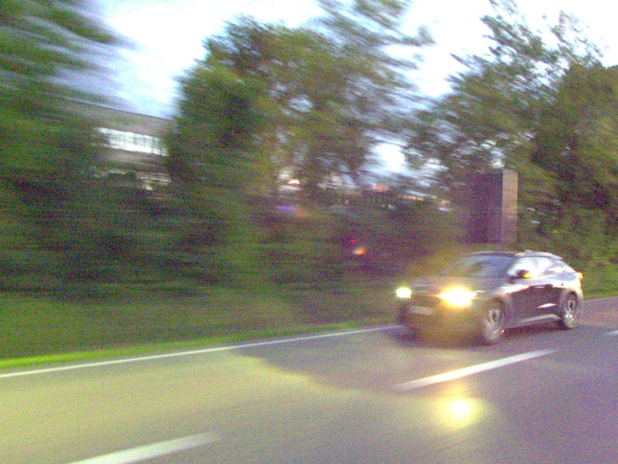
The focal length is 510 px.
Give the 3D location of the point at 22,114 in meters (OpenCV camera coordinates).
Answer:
(-6.78, -2.69, 13.31)

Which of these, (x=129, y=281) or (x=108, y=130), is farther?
(x=108, y=130)

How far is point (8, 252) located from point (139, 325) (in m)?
3.15

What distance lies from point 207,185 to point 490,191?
31.6ft

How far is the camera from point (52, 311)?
34.4 ft

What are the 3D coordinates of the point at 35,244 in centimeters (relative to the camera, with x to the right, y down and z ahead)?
(-610, 29, 1238)

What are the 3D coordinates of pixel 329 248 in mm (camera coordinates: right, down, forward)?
(672, 488, 15823)

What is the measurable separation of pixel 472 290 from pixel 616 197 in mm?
24085

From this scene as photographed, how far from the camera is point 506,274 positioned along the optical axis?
8.89 metres

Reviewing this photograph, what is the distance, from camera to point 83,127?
1376 cm

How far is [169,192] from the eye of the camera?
1463 cm

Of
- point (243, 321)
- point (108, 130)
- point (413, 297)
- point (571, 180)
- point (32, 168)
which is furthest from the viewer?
point (571, 180)

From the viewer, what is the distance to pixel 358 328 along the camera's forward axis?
10419 mm

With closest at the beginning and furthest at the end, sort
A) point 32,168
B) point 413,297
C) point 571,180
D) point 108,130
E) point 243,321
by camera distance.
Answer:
point 413,297, point 243,321, point 32,168, point 108,130, point 571,180

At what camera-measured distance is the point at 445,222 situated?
65.9ft

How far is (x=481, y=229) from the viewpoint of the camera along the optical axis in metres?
17.7

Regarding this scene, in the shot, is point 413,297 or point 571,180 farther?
point 571,180

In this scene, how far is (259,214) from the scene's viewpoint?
1574 cm

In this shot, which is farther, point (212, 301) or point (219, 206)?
point (219, 206)

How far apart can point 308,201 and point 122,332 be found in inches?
345

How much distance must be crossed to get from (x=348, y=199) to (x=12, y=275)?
974 centimetres

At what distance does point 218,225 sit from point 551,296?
8675 millimetres

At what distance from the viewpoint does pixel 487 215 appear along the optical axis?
17510 millimetres
